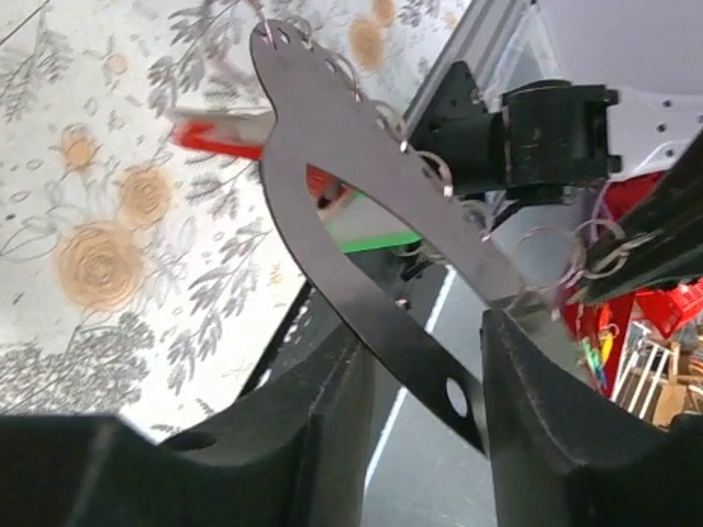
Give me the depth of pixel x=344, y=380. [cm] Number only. 10.0
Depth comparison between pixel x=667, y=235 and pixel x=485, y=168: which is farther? pixel x=485, y=168
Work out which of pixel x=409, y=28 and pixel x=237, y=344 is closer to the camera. pixel x=237, y=344
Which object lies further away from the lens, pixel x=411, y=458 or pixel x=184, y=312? pixel x=411, y=458
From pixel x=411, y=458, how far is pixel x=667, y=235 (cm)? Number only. 35.8
